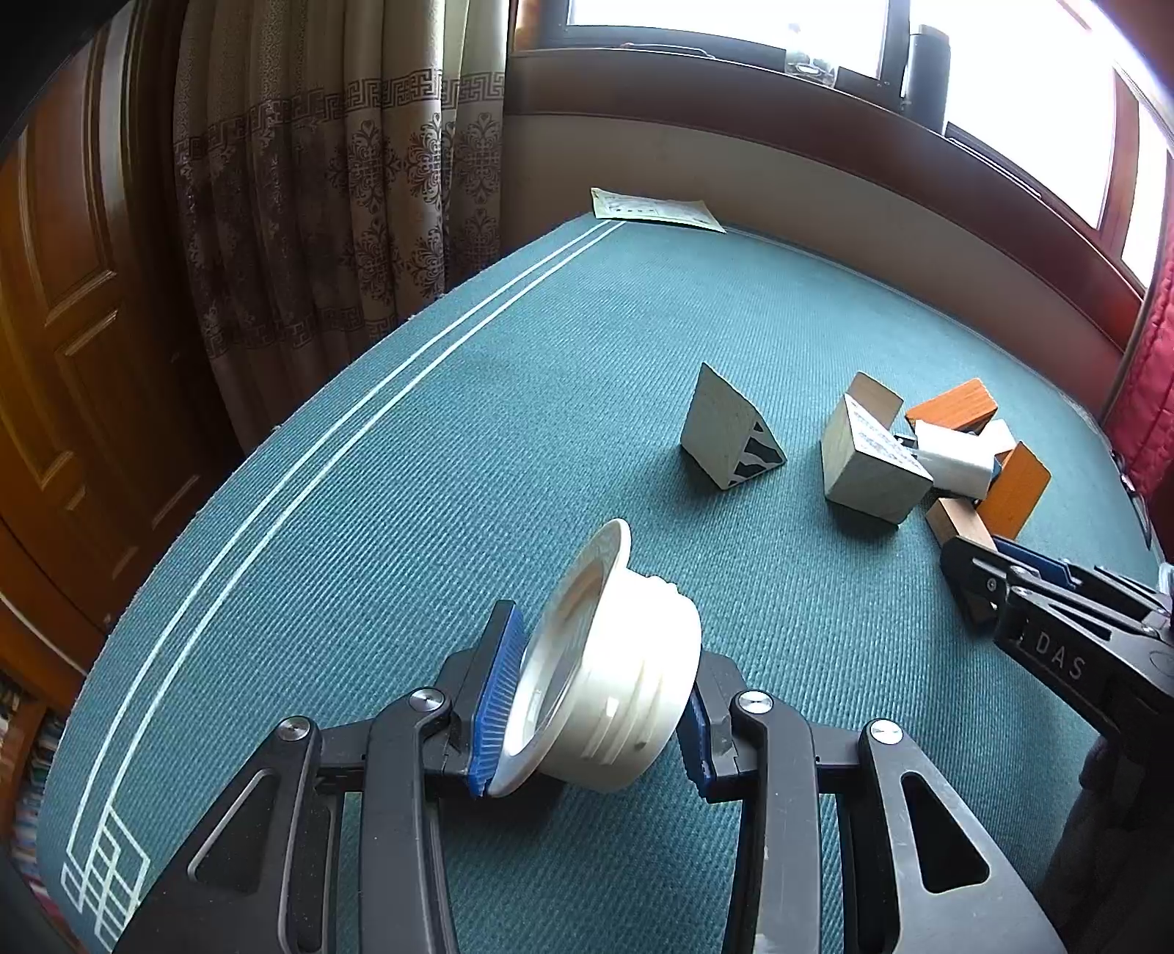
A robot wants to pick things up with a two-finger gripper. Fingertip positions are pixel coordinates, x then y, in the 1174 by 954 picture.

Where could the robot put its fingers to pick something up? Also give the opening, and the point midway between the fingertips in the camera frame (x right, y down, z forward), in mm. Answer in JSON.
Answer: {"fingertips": [[817, 419], [916, 526]], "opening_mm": 70, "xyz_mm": [126, -13, 176]}

